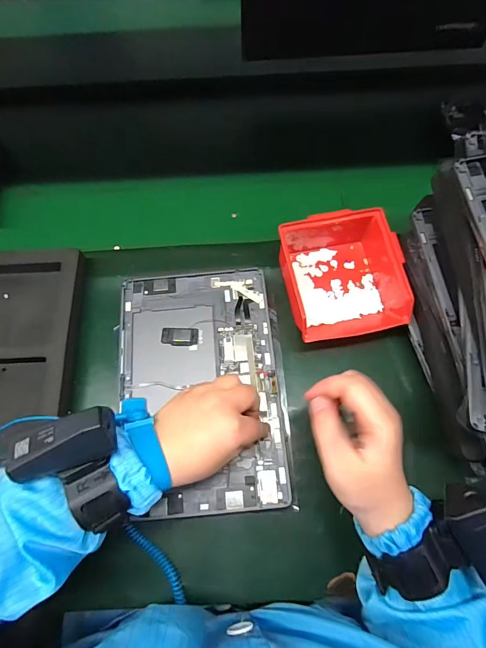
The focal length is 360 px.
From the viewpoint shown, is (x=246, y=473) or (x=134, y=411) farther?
(x=246, y=473)

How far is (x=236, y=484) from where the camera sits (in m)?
0.347

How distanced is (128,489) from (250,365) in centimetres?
17.4

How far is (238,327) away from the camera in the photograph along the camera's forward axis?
404 mm

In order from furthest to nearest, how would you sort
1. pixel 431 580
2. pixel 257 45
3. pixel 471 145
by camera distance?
pixel 257 45, pixel 471 145, pixel 431 580

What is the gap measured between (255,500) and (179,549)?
0.296 ft

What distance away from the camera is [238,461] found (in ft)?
1.168

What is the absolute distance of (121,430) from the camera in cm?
28.3

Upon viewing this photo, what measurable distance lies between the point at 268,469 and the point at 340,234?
0.977 feet

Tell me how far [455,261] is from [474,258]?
24 millimetres

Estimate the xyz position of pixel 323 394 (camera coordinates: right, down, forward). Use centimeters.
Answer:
(6.2, 5.4, 27.6)

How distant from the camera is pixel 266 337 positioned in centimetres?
40.0

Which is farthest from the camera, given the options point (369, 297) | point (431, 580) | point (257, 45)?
point (257, 45)

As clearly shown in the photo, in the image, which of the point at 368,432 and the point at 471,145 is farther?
the point at 471,145

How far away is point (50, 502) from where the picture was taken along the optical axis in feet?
0.817

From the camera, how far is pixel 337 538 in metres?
0.355

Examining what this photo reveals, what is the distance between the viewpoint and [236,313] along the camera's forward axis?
41.0cm

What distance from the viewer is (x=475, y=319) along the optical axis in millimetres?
301

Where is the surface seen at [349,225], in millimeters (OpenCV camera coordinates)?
(138, -127, 465)

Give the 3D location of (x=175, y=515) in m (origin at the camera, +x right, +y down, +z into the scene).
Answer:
(-0.064, 0.181, 0.340)

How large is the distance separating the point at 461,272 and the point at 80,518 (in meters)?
0.363

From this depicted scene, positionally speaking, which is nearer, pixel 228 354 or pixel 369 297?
pixel 228 354

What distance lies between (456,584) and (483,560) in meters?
0.027
